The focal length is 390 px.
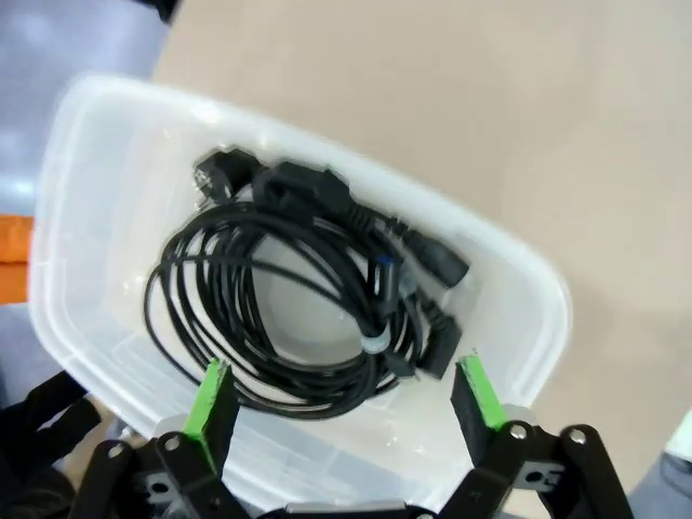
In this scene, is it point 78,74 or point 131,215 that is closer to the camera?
point 131,215

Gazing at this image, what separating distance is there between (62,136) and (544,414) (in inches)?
16.85

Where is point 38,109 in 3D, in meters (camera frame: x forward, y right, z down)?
(1.455, -1.592, -0.812)

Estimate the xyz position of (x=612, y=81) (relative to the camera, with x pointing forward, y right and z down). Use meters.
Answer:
(0.223, 0.202, -0.140)

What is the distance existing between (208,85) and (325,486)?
1.072 ft

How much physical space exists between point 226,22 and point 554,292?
1.042 feet

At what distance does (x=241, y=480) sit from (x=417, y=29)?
338mm

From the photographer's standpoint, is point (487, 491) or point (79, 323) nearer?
point (487, 491)

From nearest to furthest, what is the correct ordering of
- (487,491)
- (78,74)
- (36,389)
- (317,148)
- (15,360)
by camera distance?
(487,491), (317,148), (36,389), (78,74), (15,360)

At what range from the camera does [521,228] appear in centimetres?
26.4

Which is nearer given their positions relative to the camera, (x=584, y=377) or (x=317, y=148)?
(x=317, y=148)

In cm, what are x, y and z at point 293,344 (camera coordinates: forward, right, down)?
(31.7, -4.3, 6.4)

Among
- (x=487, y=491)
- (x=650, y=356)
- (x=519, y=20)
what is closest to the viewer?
(x=487, y=491)

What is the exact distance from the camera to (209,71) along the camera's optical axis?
29.0 centimetres

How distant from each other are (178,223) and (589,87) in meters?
0.352

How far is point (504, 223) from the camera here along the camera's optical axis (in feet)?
0.873

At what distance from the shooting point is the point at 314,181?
0.606 feet

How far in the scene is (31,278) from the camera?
23.2 cm

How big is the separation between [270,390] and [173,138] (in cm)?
22.7

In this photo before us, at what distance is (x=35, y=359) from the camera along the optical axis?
1685mm

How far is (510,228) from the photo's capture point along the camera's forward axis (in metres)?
0.266

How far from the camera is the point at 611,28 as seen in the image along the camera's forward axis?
212 mm

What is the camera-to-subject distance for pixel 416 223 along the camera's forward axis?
270 millimetres
